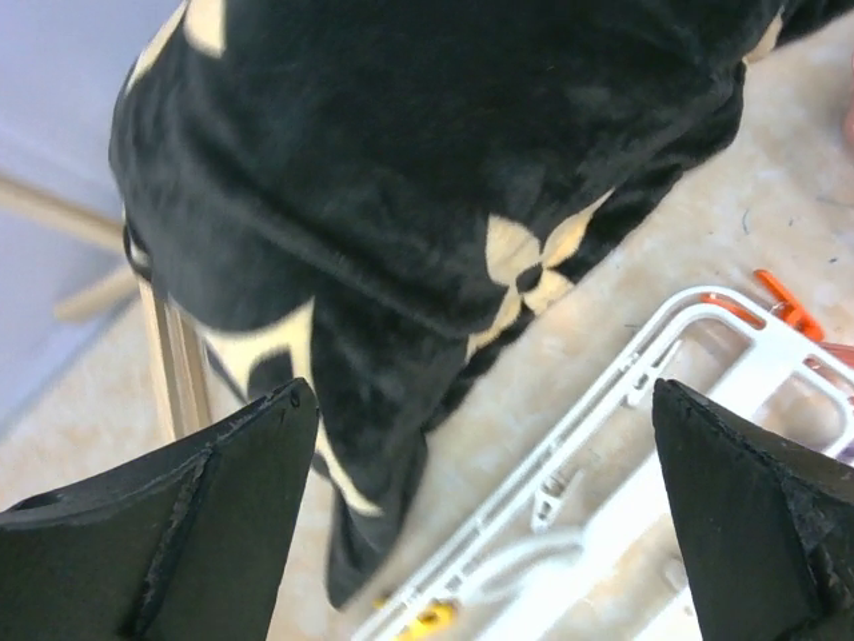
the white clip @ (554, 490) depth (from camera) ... 15 inches
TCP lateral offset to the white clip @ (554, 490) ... 2 inches to the right
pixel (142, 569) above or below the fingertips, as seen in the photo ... below
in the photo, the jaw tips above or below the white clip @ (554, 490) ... above
